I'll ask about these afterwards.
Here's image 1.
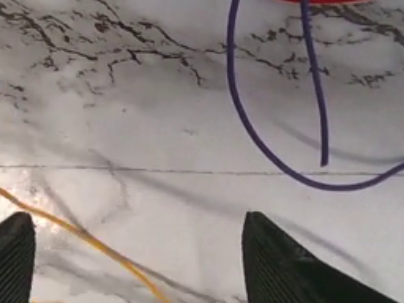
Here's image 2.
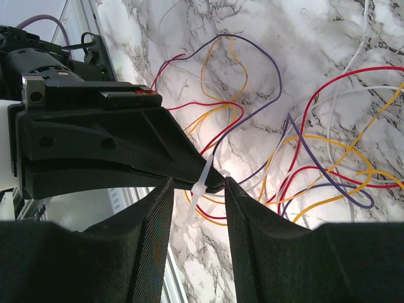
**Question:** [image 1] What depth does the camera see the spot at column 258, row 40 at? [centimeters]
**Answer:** 16.6

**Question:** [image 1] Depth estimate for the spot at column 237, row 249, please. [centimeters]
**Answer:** 19.5

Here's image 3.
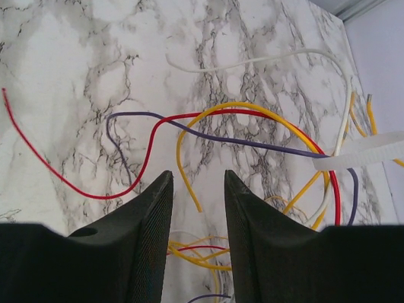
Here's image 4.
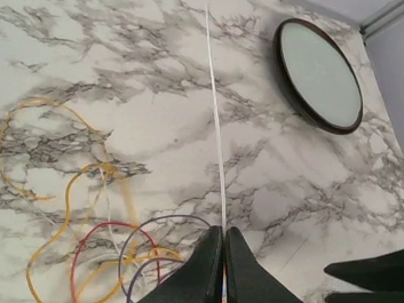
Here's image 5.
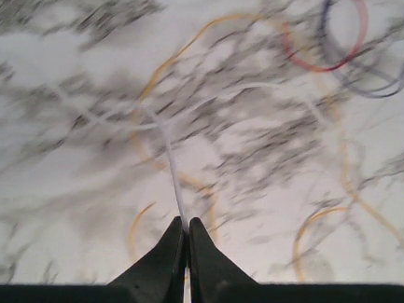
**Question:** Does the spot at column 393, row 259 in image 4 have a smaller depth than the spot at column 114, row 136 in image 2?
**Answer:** no

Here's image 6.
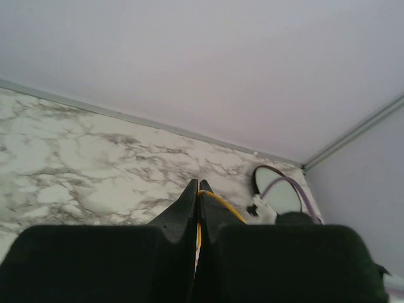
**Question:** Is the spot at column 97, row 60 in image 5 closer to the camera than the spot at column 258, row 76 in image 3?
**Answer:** yes

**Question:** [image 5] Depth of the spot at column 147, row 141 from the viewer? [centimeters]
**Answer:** 27.2

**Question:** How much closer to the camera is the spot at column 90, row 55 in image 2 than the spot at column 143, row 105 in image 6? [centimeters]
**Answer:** 23.5

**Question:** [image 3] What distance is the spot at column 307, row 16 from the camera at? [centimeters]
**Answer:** 55.0

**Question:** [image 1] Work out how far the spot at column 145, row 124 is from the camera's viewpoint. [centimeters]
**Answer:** 17.1

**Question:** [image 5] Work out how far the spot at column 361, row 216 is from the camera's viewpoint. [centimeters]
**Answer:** 31.1

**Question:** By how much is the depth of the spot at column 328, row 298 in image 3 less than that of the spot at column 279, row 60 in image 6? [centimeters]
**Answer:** 60.6

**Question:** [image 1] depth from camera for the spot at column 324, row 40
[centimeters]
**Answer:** 16.9

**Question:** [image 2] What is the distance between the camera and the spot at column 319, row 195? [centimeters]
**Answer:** 20.5

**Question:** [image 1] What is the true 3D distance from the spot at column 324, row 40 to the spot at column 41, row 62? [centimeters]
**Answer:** 7.5

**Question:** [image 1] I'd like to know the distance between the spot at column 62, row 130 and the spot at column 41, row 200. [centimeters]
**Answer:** 2.3

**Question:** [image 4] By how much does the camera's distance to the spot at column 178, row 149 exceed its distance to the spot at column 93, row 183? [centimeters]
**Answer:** 7.9

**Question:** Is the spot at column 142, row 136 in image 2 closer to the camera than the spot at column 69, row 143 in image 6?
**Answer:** yes

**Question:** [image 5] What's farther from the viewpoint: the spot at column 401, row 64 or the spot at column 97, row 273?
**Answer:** spot at column 401, row 64

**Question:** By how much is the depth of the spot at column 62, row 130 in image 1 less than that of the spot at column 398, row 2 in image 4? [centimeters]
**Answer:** 74.8

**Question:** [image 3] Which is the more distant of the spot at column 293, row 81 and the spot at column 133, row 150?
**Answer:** spot at column 293, row 81

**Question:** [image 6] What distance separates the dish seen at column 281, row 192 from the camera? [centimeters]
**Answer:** 80.1

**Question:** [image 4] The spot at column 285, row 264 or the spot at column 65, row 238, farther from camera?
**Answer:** spot at column 285, row 264

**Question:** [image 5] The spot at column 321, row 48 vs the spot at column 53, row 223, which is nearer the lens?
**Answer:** spot at column 53, row 223

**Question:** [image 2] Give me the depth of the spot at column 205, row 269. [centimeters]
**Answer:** 29.0

